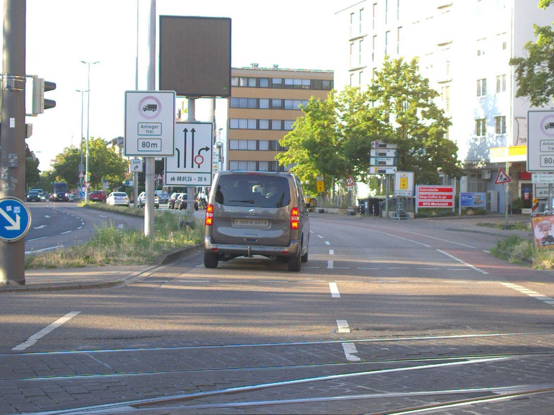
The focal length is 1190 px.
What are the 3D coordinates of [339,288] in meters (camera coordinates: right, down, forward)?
(1.04, 1.35, 19.80)

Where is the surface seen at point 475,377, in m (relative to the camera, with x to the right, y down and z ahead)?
(1.73, 1.47, 10.35)

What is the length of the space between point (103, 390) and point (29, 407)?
29.1 inches

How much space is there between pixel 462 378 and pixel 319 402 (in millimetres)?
1673

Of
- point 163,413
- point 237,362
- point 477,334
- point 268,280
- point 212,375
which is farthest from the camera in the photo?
point 268,280

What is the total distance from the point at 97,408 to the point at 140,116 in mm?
20657

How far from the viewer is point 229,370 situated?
34.6 ft

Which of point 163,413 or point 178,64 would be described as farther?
point 178,64

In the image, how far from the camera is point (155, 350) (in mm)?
11848

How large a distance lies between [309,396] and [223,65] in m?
31.7

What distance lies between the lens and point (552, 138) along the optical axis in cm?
3032

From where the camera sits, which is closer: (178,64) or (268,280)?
(268,280)

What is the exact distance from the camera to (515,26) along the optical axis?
79066 mm

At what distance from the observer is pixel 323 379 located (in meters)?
10.1

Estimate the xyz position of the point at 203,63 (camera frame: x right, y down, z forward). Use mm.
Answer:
(-2503, -4863, 40118)

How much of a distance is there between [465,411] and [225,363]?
2.91 metres

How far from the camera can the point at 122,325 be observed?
1373 cm

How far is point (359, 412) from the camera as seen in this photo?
8582 mm

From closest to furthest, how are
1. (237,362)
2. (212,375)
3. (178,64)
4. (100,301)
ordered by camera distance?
(212,375) < (237,362) < (100,301) < (178,64)

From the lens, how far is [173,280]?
2017 cm

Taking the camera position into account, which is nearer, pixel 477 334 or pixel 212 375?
pixel 212 375

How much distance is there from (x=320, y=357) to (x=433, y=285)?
32.9 ft

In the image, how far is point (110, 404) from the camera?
8802 mm
